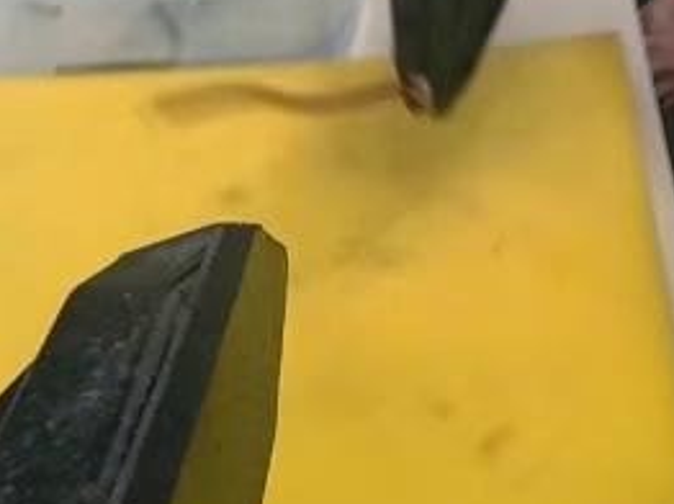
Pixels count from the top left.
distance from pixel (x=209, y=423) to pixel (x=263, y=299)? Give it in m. 0.022 metres
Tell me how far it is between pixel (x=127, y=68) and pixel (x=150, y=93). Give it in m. 0.047 metres
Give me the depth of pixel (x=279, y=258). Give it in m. 0.099 metres
